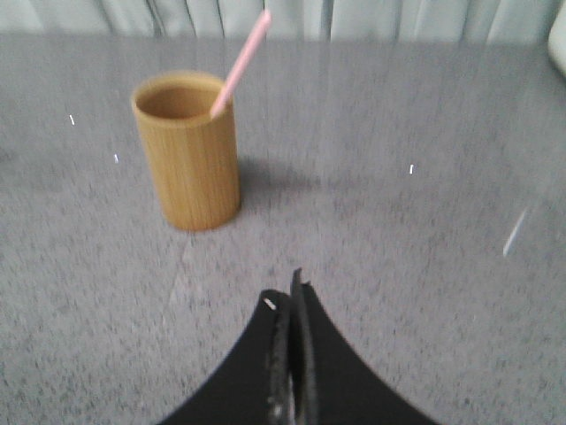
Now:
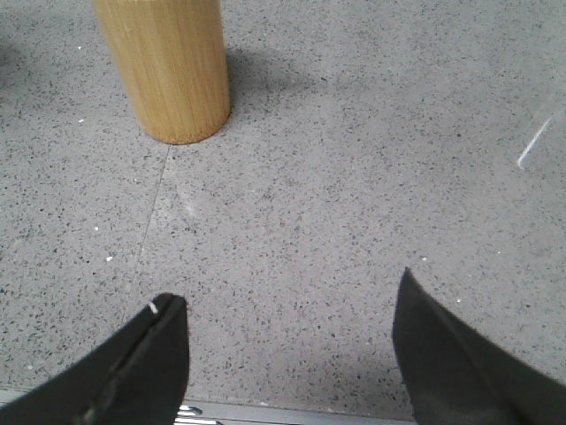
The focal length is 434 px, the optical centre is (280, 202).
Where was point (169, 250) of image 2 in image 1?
[186, 320]
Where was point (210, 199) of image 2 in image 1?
[223, 276]
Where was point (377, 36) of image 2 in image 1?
[360, 147]
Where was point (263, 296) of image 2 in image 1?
hidden
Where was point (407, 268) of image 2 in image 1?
[395, 332]
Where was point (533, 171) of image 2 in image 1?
[498, 250]
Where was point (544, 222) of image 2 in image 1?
[511, 292]
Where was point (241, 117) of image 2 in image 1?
[249, 209]
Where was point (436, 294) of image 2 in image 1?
[422, 354]
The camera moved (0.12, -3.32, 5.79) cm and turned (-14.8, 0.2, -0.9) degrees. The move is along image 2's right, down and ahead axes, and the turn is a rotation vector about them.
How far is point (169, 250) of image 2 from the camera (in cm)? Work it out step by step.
In image 1: (186, 320)
Lens distortion: small
With the camera's turn undone = (186, 320) rotated by (14.8, -0.2, 0.9) degrees = (187, 204)
Parallax in y = 204 - 250 = -46 px
Pixels from centre = 204 - 202 = 2 px
Depth = (focal length · move down - pixels from centre · move ahead) / parallax = (434 · (-3.32) - 2 · 5.79) / (-46) = (-1440.88 - 11.58) / (-46) = -1452.46 / (-46) = 31.6 cm
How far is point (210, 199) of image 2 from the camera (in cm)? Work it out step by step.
In image 1: (223, 276)
Lens distortion: small
With the camera's turn undone = (223, 276) rotated by (14.8, -0.2, 0.9) degrees = (222, 162)
Parallax in y = 162 - 199 = -37 px
Pixels from centre = 162 - 202 = -40 px
Depth = (focal length · move down - pixels from centre · move ahead) / parallax = (434 · (-3.32) - (-40) · 5.79) / (-37) = (-1440.88 - (-231.6)) / (-37) = -1209.28 / (-37) = 32.7 cm
